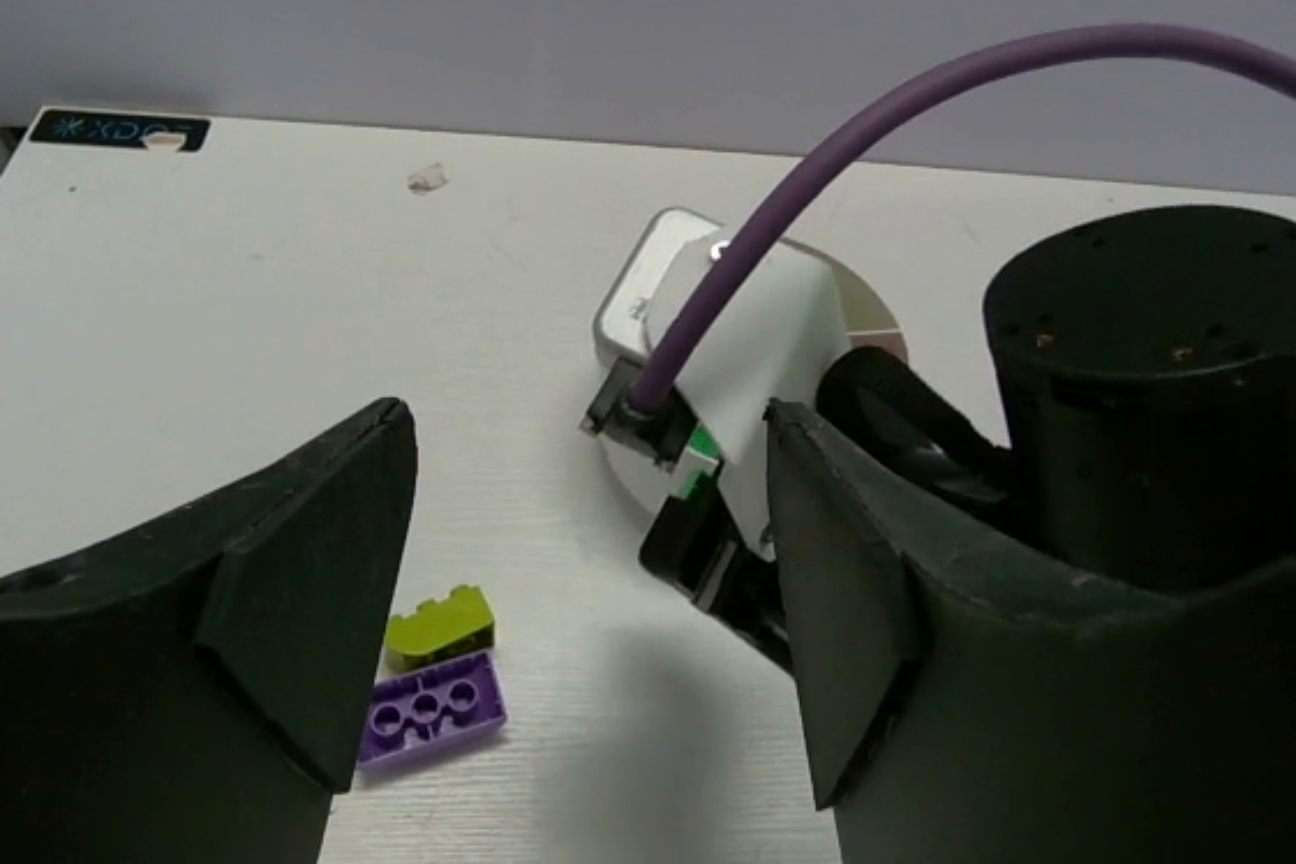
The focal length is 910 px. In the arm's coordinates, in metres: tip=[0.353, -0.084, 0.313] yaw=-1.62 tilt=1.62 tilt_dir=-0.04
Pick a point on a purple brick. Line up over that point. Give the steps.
Purple brick: at (440, 708)
Where the gripper would land: (507, 844)
Offset right in the image ≈ -0.033 m
Offset up in the image ≈ 0.044 m
Image right, in the arm's axes = (cos(yaw), sin(yaw)) = (cos(-1.62), sin(-1.62)) = (-0.049, -0.999)
Image up, in the arm's axes = (-sin(yaw), cos(yaw)) = (0.999, -0.049)
Move = offset right × image right + offset up × image up = -0.033 × (-0.049, -0.999) + 0.044 × (0.999, -0.049) = (0.046, 0.031) m
Goal = tip + move = (0.353, -0.084) + (0.046, 0.031) = (0.399, -0.053) m
Length of the move = √(0.046² + 0.031²) = 0.055 m
Lined up before moving (within 0.02 m)? 0.055 ≥ 0.02, so no
